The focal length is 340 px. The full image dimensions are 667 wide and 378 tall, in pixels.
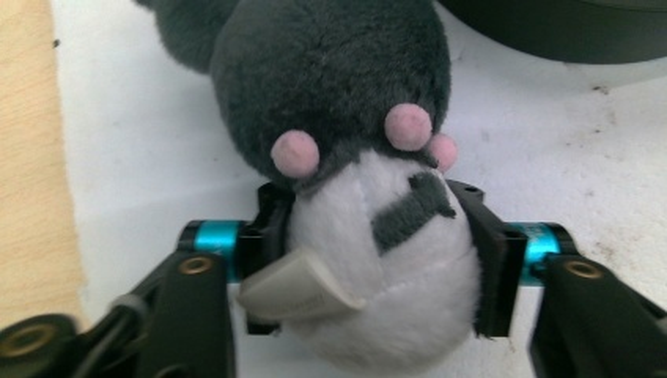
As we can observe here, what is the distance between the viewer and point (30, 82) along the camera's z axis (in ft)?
0.504

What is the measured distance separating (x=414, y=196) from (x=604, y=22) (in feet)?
0.271

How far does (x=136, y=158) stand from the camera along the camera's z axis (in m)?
0.130

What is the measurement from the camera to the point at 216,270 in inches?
2.58

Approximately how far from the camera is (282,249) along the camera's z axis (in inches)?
2.93

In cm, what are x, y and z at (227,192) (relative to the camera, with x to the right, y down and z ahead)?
(-3.9, 0.1, 12.5)

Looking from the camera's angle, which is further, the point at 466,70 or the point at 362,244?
the point at 466,70

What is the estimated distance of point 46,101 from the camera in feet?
0.495

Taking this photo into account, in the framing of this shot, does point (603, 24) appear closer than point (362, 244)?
No

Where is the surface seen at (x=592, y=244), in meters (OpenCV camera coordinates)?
(0.084, 0.018, 0.111)

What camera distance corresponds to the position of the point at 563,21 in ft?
0.322

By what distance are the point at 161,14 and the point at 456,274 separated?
0.101 m

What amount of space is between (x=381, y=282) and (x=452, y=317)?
0.052 feet

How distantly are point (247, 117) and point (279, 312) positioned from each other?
0.141 feet

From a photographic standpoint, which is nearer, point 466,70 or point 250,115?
point 250,115

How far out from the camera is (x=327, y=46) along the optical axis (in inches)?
2.91

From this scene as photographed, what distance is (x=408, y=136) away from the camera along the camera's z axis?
0.063m

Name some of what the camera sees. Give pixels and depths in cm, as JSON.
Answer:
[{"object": "plush toy", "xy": [354, 158], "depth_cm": 6.6}]
